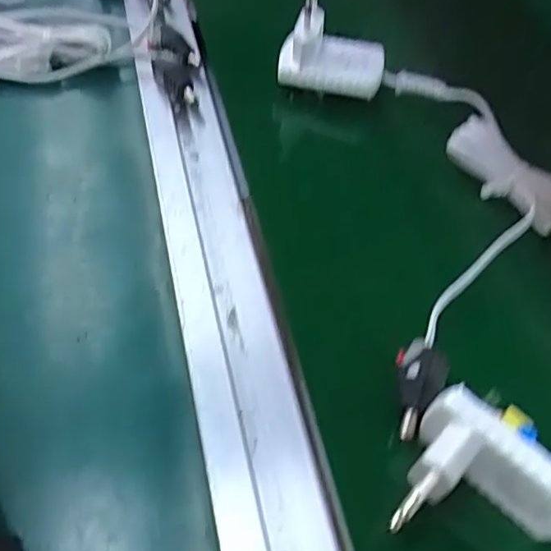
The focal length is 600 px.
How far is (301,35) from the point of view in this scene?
33.5 centimetres

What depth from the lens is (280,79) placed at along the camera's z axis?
35.3 centimetres

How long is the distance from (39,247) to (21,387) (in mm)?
64

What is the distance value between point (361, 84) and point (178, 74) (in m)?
0.10

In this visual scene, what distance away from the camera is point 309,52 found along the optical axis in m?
0.34

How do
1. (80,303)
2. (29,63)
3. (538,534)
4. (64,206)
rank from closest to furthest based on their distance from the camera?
(538,534), (80,303), (64,206), (29,63)

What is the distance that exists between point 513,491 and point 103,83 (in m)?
0.30

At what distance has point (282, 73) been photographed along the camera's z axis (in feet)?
1.15

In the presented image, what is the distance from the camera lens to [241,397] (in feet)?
0.81

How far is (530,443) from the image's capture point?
203mm

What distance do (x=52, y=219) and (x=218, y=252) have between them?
81mm

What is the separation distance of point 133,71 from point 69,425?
0.703 ft

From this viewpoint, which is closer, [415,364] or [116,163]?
[415,364]

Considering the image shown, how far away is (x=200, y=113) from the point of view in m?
0.33

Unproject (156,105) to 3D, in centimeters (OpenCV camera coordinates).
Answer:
(-6.7, -9.6, 33.9)

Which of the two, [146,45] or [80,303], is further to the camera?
[146,45]

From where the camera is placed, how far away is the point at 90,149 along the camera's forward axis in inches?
12.40

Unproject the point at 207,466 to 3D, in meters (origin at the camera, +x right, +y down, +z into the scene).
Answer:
(-0.032, 0.091, 0.280)

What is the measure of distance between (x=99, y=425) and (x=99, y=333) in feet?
0.15

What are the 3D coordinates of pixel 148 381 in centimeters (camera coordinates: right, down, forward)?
(-5.7, 4.8, 26.6)

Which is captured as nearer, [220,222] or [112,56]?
[220,222]

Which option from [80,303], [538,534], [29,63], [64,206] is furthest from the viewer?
[29,63]

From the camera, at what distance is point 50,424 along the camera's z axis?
0.872 feet
